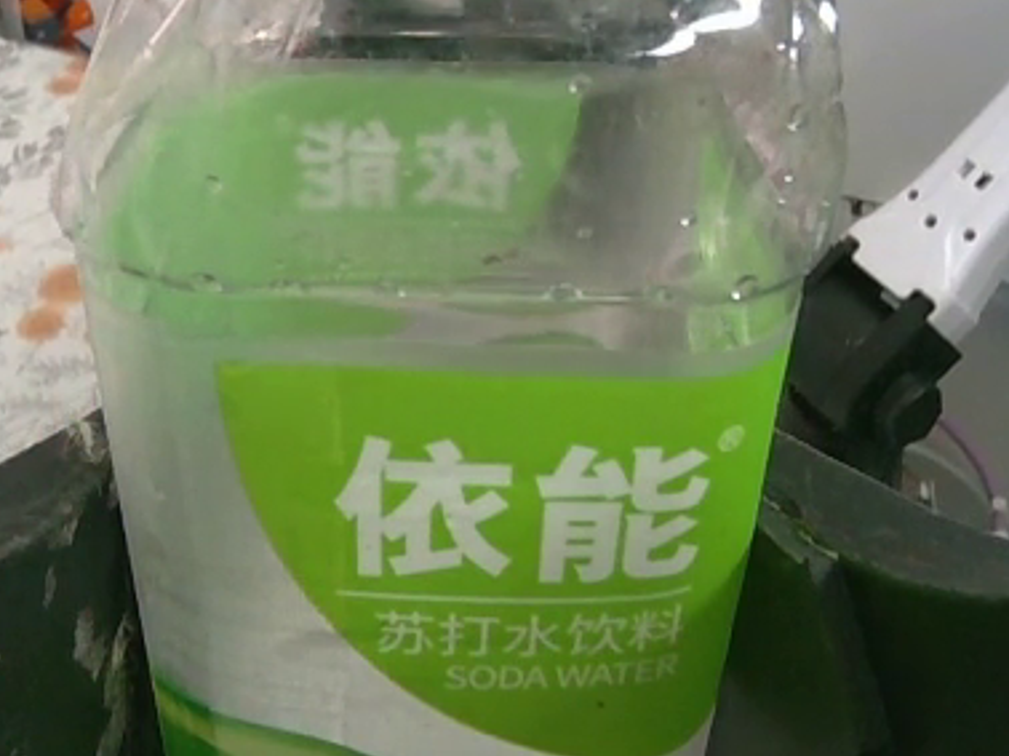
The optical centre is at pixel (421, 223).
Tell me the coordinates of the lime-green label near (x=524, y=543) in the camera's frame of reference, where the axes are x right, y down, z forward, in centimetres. (0.7, 2.3, 7.6)
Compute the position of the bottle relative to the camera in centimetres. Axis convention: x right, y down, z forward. (0.2, -0.3, 6.8)
